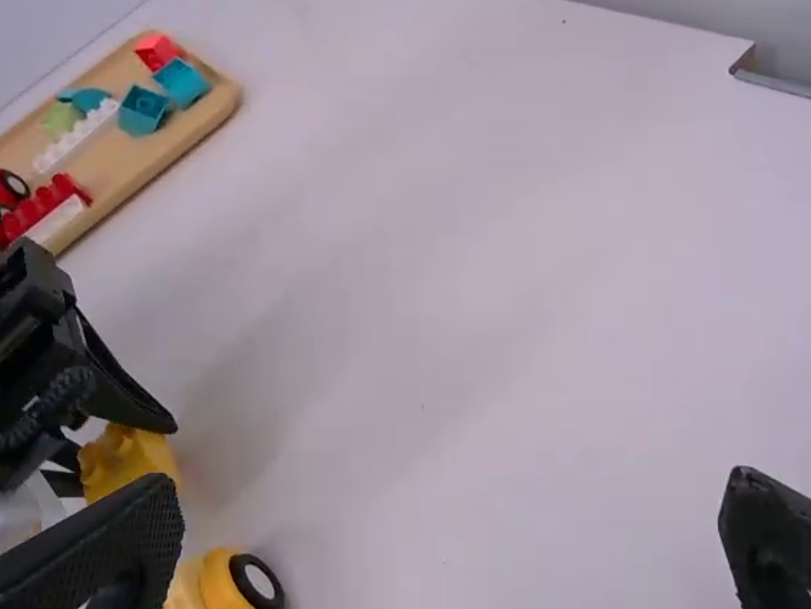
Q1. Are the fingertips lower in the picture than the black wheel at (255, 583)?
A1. No.

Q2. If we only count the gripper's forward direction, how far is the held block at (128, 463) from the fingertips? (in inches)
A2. 4.8 in.

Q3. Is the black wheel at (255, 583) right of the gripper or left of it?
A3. Left.

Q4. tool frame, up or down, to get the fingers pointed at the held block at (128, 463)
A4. Down.

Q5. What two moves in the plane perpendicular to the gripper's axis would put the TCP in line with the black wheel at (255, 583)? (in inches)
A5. Left 3.0 in / down 4.9 in.

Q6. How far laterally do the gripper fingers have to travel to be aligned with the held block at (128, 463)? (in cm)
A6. Left 14.3 cm.

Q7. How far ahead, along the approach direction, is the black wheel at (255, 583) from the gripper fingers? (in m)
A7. 0.077 m.

